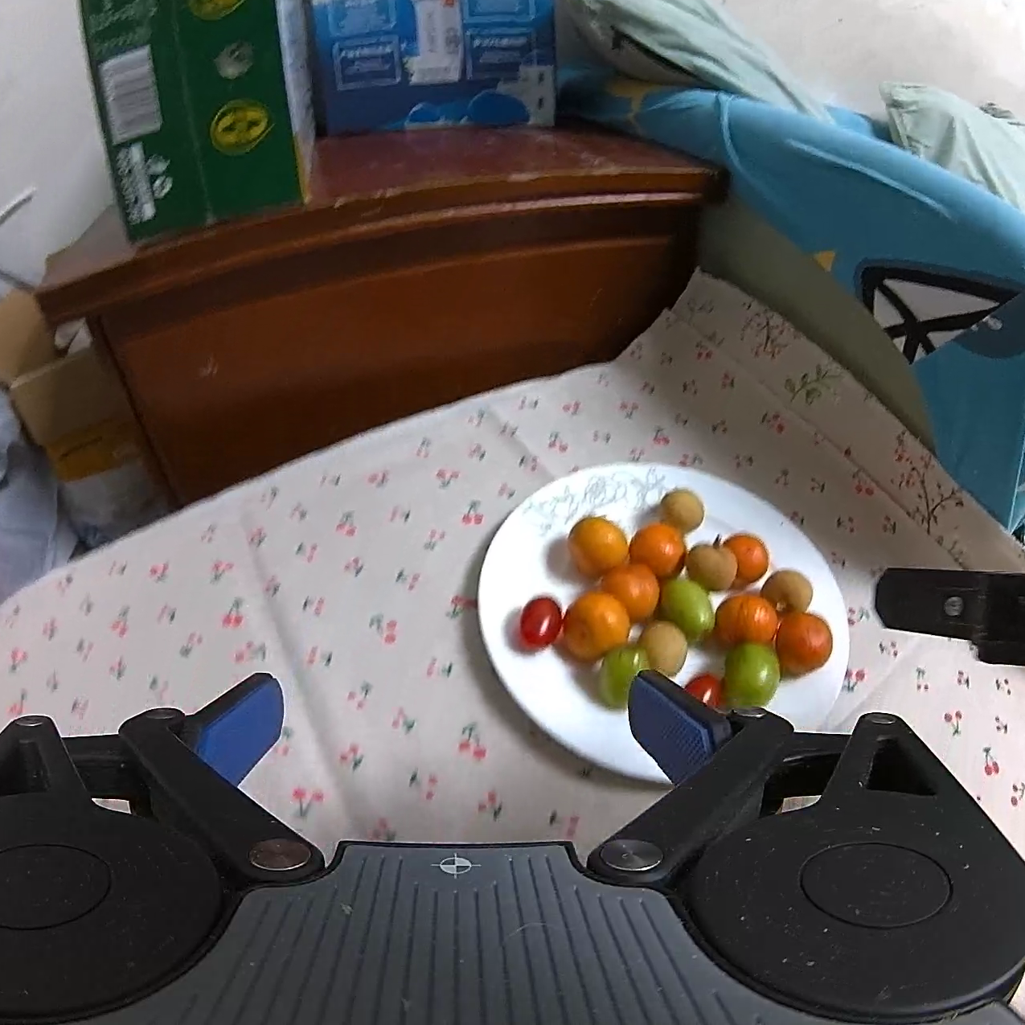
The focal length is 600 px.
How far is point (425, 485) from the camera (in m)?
0.386
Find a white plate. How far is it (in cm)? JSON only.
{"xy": [525, 562], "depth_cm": 32.8}
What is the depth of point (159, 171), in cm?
27.2
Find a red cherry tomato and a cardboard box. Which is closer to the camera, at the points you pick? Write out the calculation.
Red cherry tomato: pixel (543, 617), depth ≈ 28.3 cm
Cardboard box: pixel (198, 68), depth ≈ 23.4 cm
Comparison: 23.4 < 28.3
Closer to the camera: cardboard box
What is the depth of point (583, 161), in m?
0.366
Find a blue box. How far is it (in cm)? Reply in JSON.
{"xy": [413, 54], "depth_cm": 44.5}
